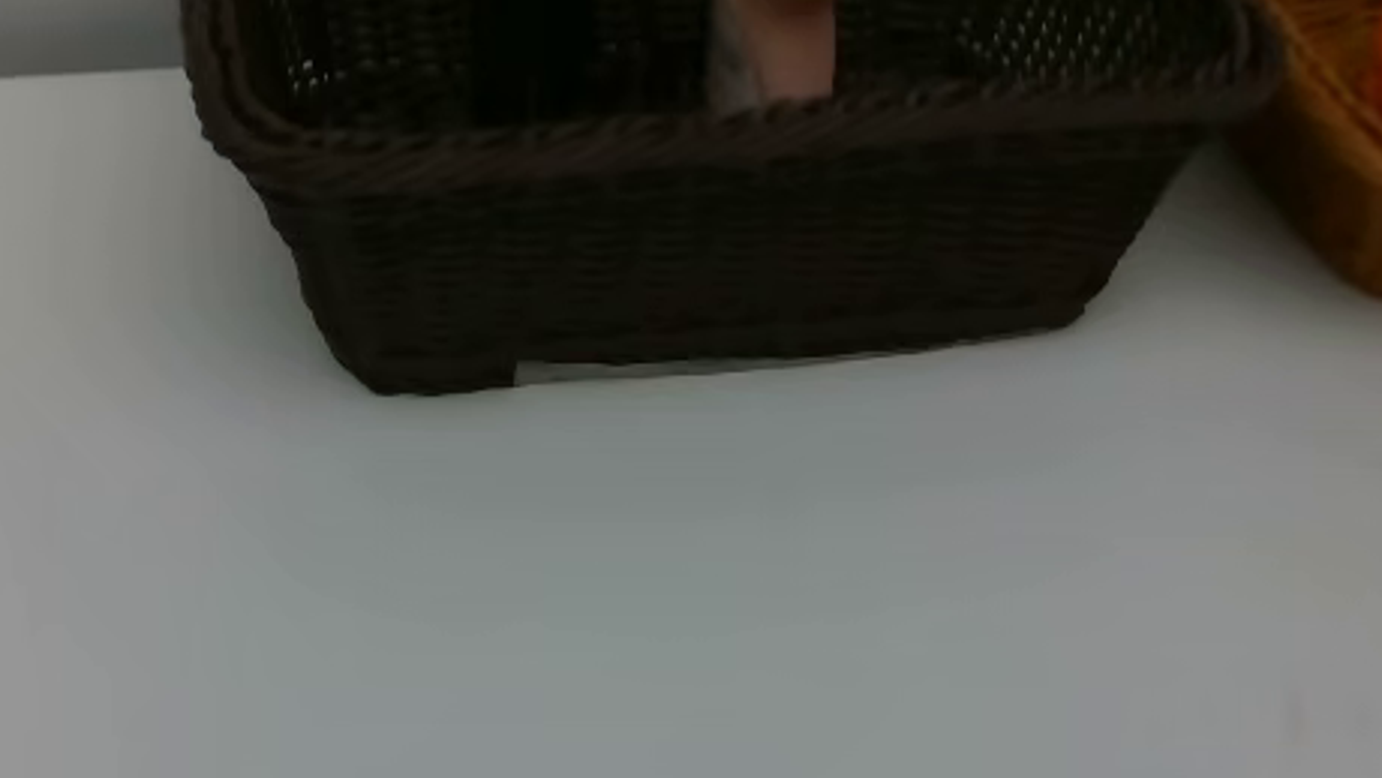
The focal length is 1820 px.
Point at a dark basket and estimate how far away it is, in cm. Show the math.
Location: (725, 220)
Opposite edges: (223, 157), (1188, 157)
Span in the image = 1188 - 223 = 965 px
True span ≈ 26.2 cm
Depth = focal length × true span / span in the image = 1820 × 26.2 / 965 = 49.4 cm
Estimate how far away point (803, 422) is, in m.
0.55
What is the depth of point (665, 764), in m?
0.46
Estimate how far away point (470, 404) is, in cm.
54.6
